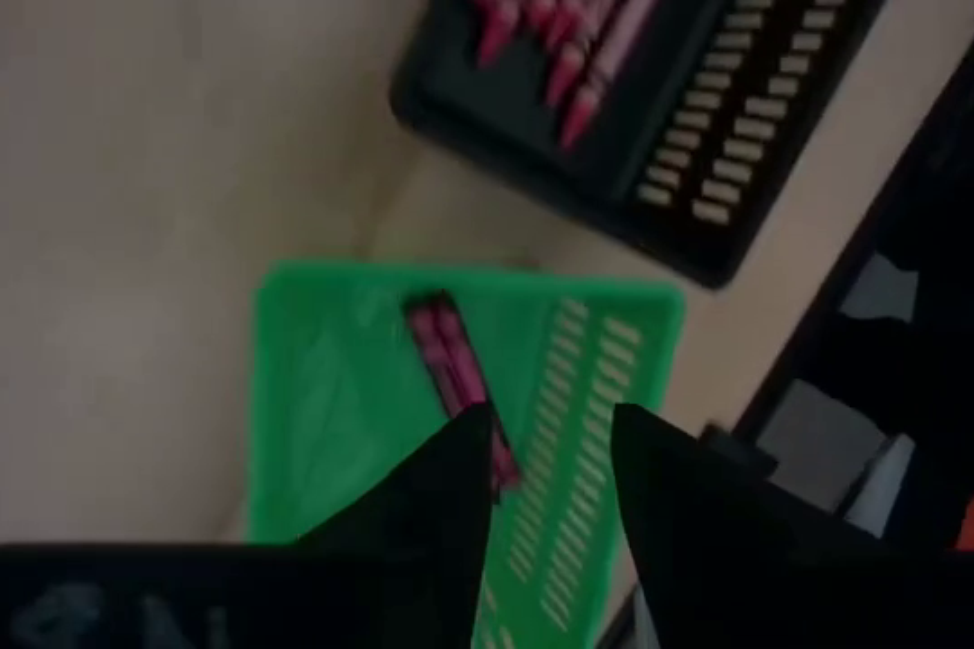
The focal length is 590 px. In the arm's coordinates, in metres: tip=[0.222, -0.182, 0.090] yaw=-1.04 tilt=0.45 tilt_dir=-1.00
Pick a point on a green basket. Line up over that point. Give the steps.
Green basket: pixel (347, 361)
Spot straight below the gripper: (410, 305)
Offset right in the picture ≈ -0.020 m
Offset up in the picture ≈ -0.018 m
Picture right, in the arm's axes = (cos(yaw), sin(yaw)) = (cos(-1.04), sin(-1.04)) = (0.506, -0.862)
Picture up, in the arm's axes = (-sin(yaw), cos(yaw)) = (0.862, 0.506)
Move = offset right · picture right + offset up · picture up = -0.020 · (0.506, -0.862) + (-0.018) · (0.862, 0.506) = (-0.026, 0.008) m
Goal = tip + move = (0.222, -0.182) + (-0.026, 0.008) = (0.196, -0.174) m
Length of the move = √((-0.026)² + 0.008²) = 0.027 m
Already lined up (within 0.02 m)? 0.027 ≥ 0.02, so no
